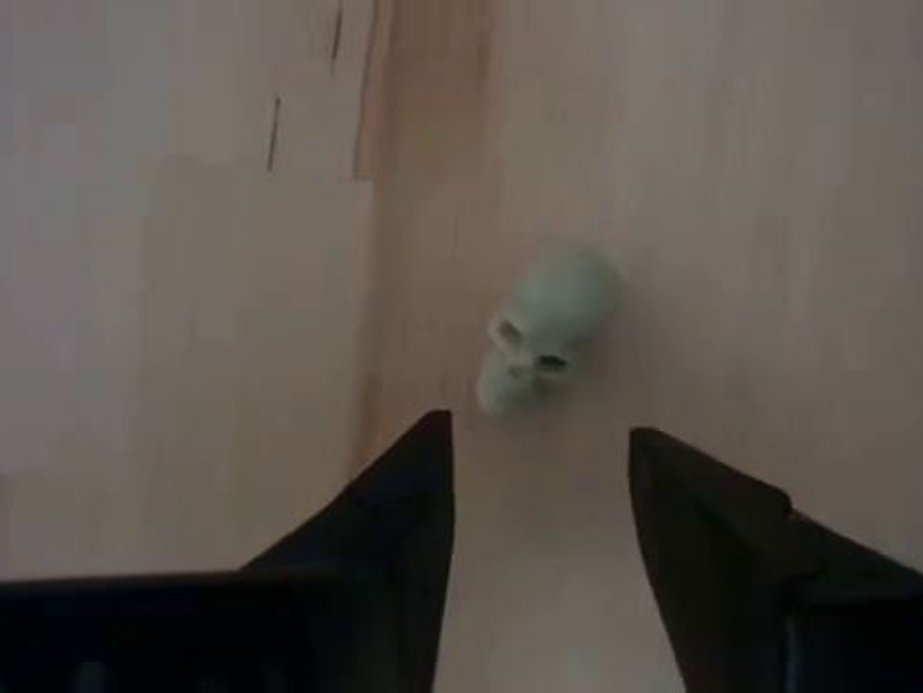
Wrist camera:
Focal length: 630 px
Q: Q: fingertip offset to the pale whitish skull trinket @ [545, 351] in gripper frame?
A: 0.1 in left, 0.6 in up and 0.6 in forward
